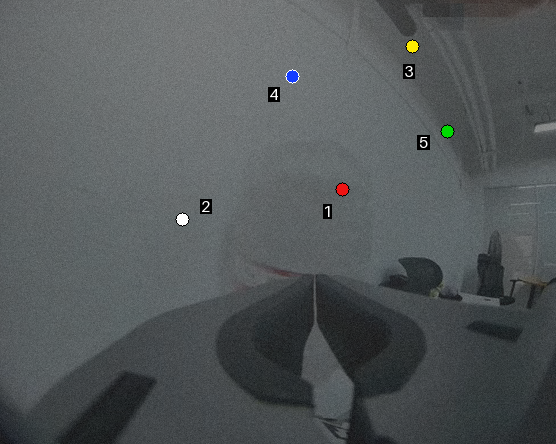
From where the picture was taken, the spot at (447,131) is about 51 inches away.
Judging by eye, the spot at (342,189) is 9 inches from the camera.
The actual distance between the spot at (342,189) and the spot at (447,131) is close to 97 inches.
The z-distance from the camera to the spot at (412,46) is 31 inches.
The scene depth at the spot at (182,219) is 14 inches.
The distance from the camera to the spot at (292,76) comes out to 17 inches.
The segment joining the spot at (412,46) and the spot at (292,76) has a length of 68 inches.
